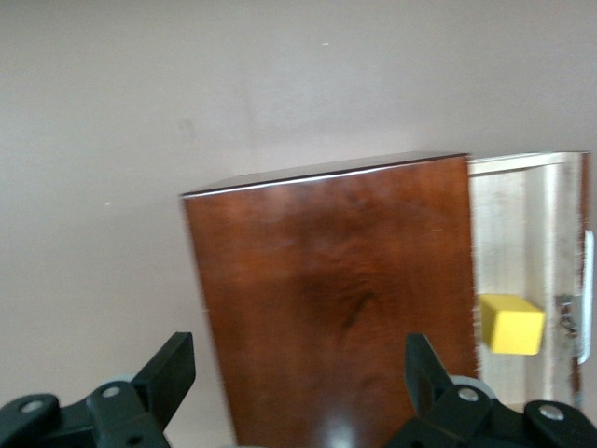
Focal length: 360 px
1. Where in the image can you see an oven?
Oven not visible
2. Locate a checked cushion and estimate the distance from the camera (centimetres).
No checked cushion visible
3. How far does the camera sit from point (86, 222)? (Unit: centimetres) Just the number.
55.3
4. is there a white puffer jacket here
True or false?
False
5. Tell me how far into the scene point (420, 406) sits, measured from the camera. (Unit: centimetres) Just the number.
12.7
